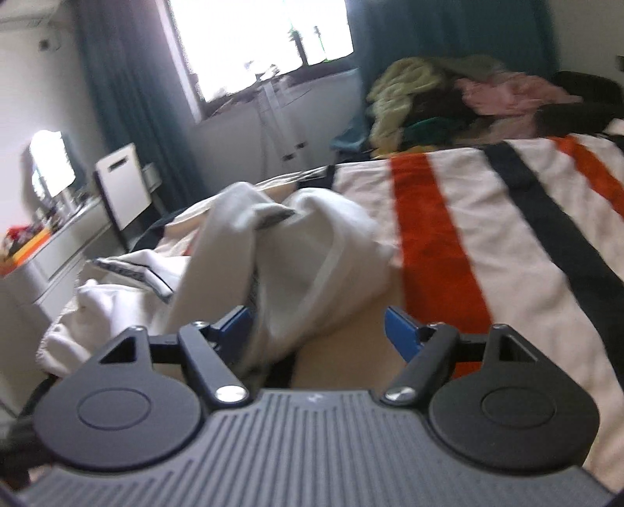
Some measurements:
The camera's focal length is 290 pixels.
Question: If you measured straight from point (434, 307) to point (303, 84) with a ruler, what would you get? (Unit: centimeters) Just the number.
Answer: 164.5

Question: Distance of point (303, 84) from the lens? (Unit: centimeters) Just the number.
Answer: 156.2

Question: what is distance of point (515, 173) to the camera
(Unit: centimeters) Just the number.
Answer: 45.7

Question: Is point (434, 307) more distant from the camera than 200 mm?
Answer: yes

